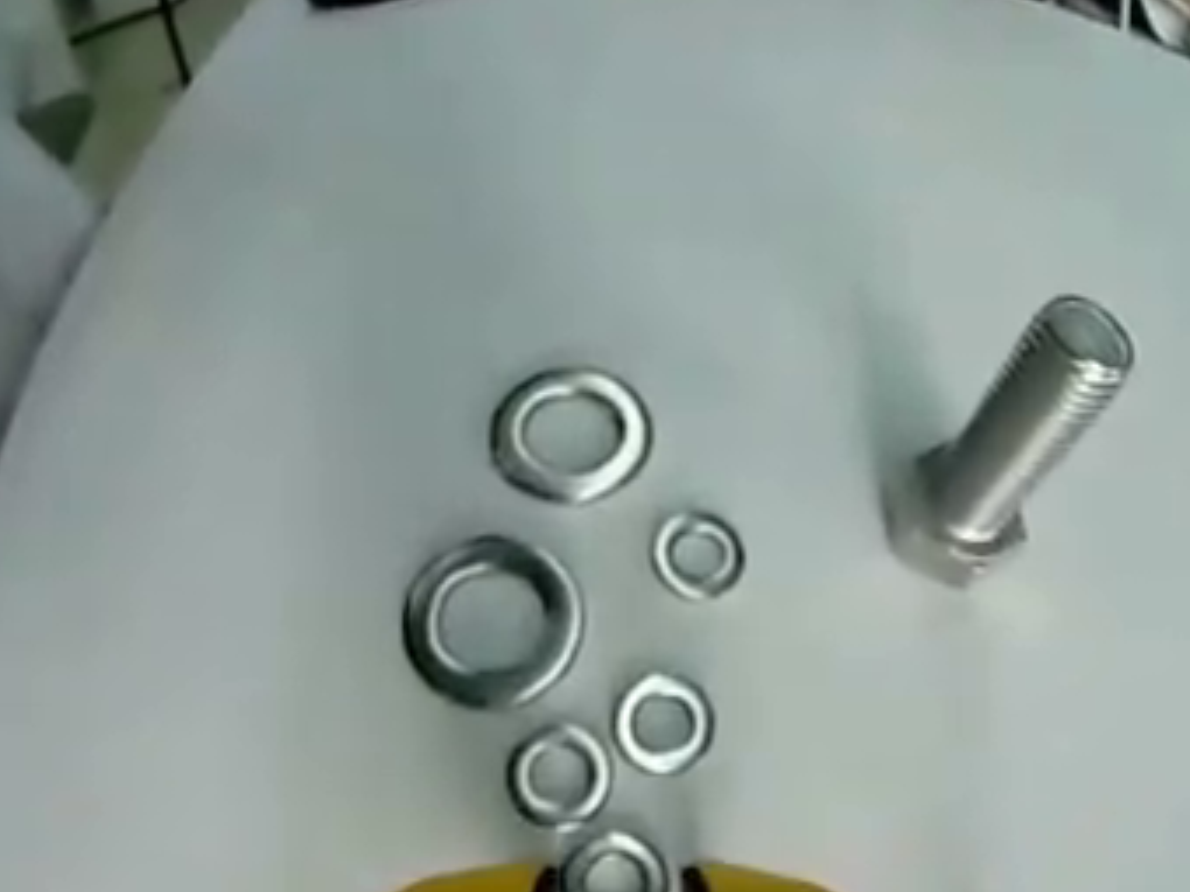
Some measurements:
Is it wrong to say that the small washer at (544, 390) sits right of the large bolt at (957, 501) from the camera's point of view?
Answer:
yes
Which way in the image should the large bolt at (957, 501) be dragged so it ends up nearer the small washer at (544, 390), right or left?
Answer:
left
